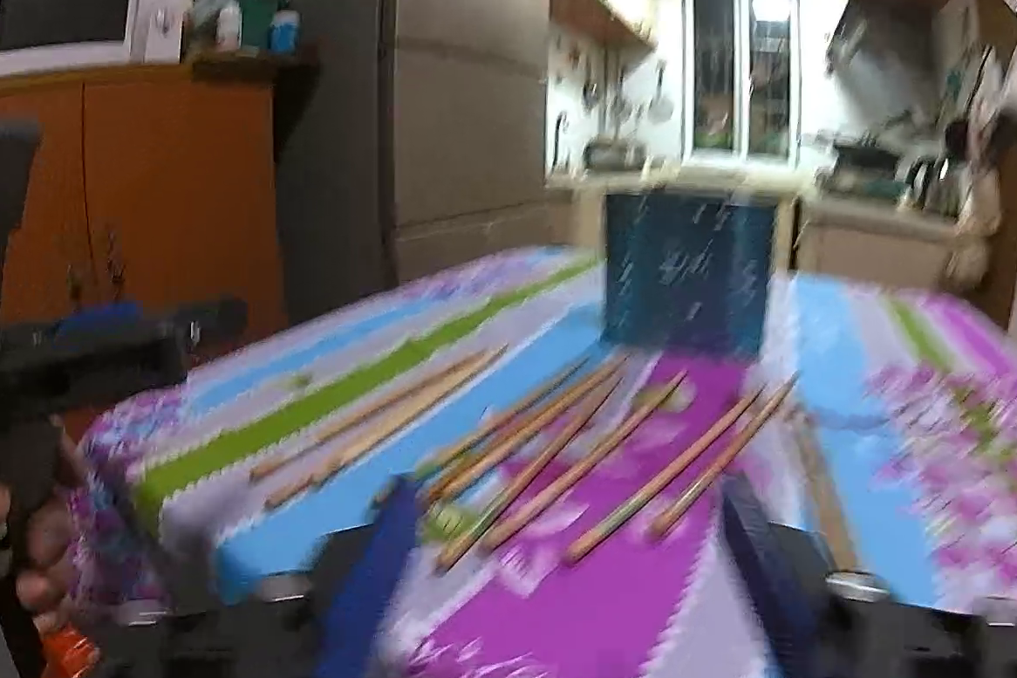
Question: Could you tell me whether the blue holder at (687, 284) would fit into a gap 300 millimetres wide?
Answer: Yes.

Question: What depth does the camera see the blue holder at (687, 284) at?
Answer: I'd say 43.7 centimetres.

